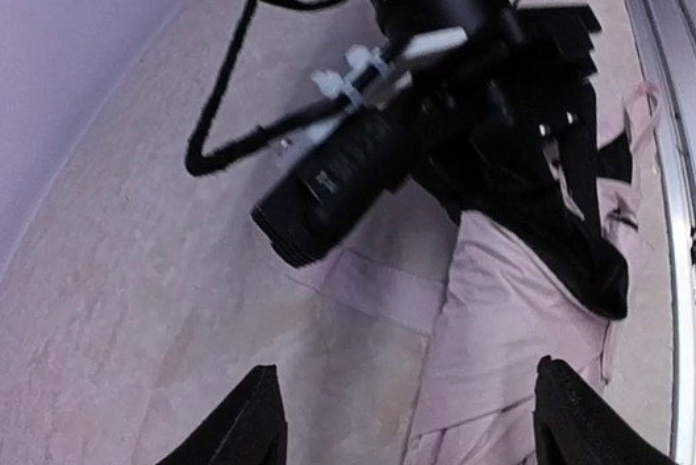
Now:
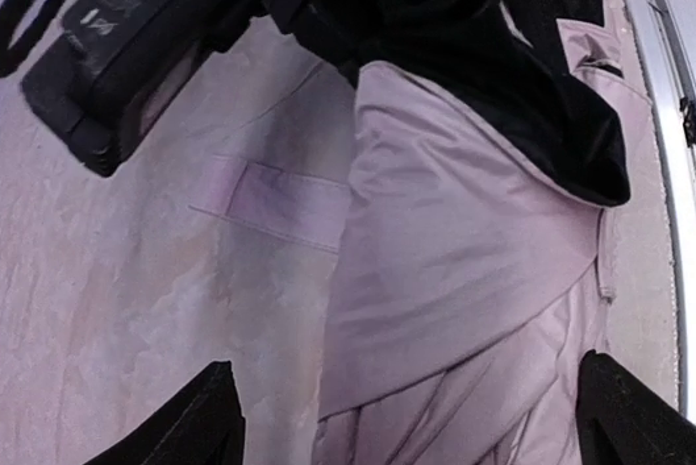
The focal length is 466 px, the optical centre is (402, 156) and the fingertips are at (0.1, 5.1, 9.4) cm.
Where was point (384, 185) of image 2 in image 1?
[475, 294]
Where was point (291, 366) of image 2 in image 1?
[381, 412]
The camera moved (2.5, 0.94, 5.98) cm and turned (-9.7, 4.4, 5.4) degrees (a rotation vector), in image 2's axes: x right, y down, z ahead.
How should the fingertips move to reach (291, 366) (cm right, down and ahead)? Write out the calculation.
Same point in image 1: (381, 412)
Lens distortion: too large to triangulate
Estimated depth ≈ 16.1 cm
Right of the camera ≈ -4.2 cm
Down from the camera ≈ 8.0 cm
From the fingertips = (right, down, depth) - fingertips = (-4.2, 8.0, 16.1) - (0.1, 5.1, 9.4) = (-4.3, 2.9, 6.7) cm
Between the fingers? no
